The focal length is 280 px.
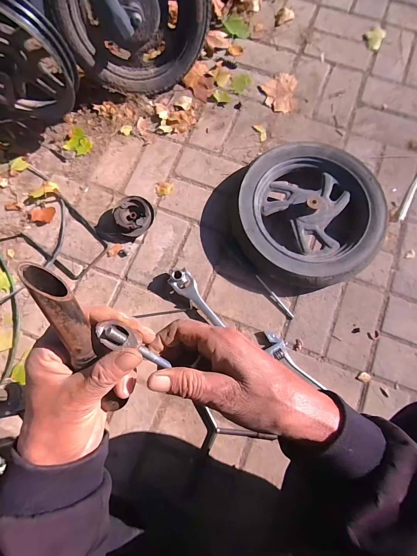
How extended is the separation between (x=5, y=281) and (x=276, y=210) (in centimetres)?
68.1

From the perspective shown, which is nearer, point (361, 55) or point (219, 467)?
point (219, 467)

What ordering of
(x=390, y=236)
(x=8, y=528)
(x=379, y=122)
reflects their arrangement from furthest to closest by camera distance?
(x=379, y=122) > (x=390, y=236) > (x=8, y=528)

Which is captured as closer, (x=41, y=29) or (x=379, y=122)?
(x=41, y=29)

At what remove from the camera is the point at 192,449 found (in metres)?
0.60

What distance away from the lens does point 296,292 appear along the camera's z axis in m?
0.66

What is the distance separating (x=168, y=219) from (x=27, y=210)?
36.6 cm

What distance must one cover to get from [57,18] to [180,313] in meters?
0.70

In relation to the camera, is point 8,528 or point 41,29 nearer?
point 8,528

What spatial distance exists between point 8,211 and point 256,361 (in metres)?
0.79

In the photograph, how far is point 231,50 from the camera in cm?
81.7

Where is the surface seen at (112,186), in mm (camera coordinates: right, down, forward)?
(-253, -242, 731)

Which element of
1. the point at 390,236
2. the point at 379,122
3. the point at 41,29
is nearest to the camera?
the point at 41,29

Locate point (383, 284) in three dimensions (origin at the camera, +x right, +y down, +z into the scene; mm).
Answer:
(427, 15, 673)

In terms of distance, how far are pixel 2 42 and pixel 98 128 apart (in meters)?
0.25

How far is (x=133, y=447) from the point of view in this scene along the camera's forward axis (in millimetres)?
601

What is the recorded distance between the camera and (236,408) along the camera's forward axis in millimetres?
204

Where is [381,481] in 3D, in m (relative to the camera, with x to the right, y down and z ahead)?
(0.117, 0.138, 0.187)

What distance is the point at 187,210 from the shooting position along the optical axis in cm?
71.5

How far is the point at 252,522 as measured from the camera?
1.672ft

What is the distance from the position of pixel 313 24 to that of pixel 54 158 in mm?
877

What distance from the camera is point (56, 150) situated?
2.495 feet

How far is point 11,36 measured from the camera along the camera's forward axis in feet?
1.81
